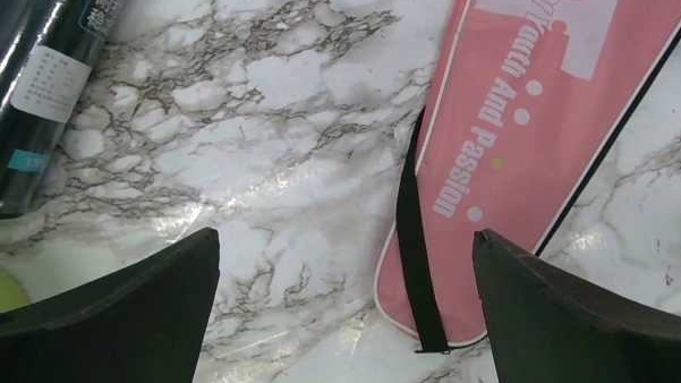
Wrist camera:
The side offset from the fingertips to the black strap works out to 3.8 centimetres to the right.
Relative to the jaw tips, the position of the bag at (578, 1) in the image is higher.
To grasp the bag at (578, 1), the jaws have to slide right.
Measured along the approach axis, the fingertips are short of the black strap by 10.0 centimetres.
